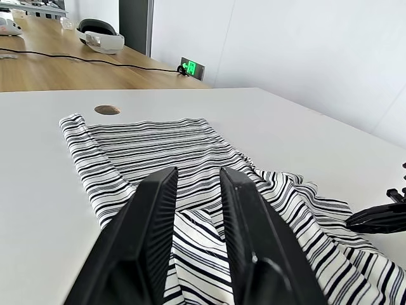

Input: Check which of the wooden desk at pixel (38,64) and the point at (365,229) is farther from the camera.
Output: the wooden desk at pixel (38,64)
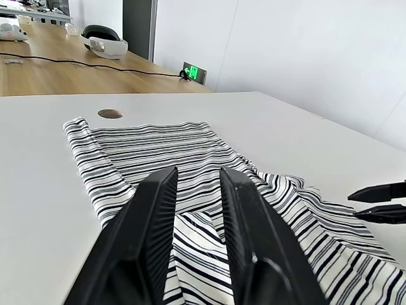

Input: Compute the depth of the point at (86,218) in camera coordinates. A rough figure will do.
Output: 20 cm
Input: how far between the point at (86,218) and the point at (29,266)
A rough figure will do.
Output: 6 cm
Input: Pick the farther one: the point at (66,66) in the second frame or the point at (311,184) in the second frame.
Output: the point at (66,66) in the second frame
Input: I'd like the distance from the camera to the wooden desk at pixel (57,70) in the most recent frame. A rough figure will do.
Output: 55 cm
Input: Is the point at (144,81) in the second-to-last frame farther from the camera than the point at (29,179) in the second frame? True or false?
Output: true
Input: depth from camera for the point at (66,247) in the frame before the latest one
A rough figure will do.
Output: 17 cm
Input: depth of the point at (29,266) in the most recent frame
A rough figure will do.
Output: 16 cm
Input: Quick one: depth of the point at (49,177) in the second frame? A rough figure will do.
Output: 23 cm
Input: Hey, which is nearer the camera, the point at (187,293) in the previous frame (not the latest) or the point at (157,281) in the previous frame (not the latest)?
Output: the point at (157,281) in the previous frame (not the latest)
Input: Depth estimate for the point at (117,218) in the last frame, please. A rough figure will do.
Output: 6 cm
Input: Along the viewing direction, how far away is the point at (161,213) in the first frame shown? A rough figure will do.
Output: 7 cm
